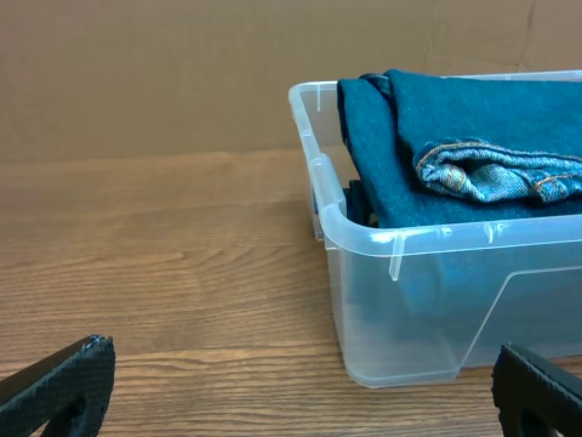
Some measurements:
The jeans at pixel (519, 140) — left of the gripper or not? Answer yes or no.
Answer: no
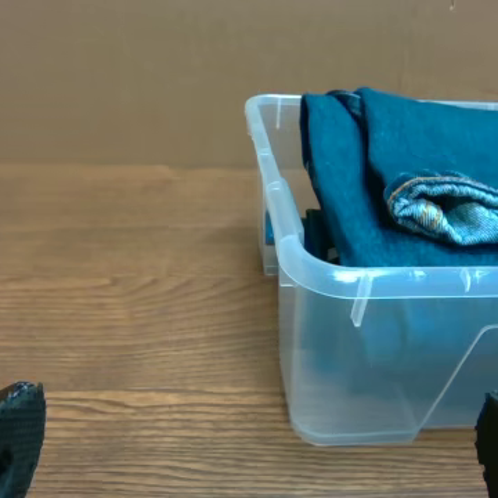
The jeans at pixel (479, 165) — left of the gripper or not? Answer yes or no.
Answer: no
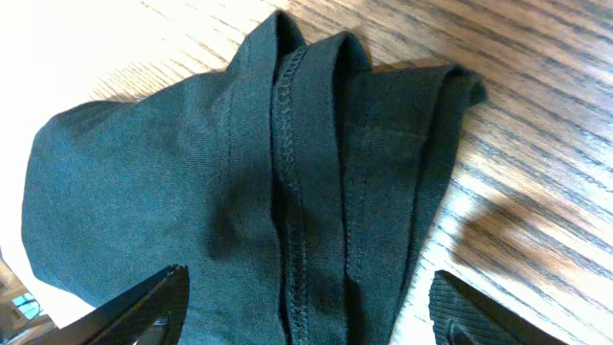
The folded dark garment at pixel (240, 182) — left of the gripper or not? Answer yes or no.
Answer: yes
